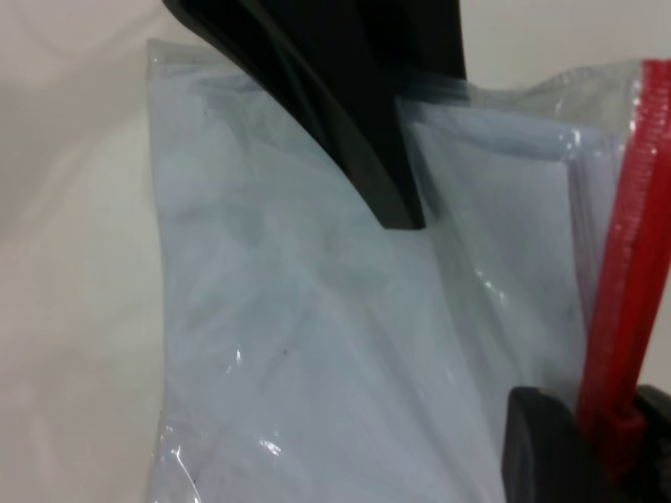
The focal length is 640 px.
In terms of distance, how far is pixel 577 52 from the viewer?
315 mm

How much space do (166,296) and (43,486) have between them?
113mm

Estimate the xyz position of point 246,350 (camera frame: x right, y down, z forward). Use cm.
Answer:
(-3.8, 4.3, 29.5)

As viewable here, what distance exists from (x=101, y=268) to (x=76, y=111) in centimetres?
10.7

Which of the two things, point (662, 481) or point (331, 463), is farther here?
point (331, 463)

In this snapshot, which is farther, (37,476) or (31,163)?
(31,163)

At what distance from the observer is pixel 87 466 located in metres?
0.321

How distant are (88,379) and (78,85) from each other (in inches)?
7.24

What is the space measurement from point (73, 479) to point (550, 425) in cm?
28.3

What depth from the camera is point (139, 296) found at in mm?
342

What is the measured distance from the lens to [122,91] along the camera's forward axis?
38.7 cm

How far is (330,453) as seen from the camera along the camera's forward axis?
0.274m

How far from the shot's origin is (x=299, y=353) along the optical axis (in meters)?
0.283

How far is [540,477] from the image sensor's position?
94 millimetres

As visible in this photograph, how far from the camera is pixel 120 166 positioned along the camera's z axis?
0.371 metres

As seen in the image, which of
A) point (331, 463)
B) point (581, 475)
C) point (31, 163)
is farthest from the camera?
point (31, 163)

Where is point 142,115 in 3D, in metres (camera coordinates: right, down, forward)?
(-0.110, -0.083, 0.378)

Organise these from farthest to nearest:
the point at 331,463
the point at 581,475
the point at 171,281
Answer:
1. the point at 171,281
2. the point at 331,463
3. the point at 581,475

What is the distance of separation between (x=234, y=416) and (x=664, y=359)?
18.6 cm

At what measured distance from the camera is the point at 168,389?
31.4 cm

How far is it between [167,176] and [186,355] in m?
0.095

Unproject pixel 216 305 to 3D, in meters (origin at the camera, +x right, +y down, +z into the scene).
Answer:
(-0.054, 0.023, 0.303)

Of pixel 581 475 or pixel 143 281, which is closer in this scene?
pixel 581 475
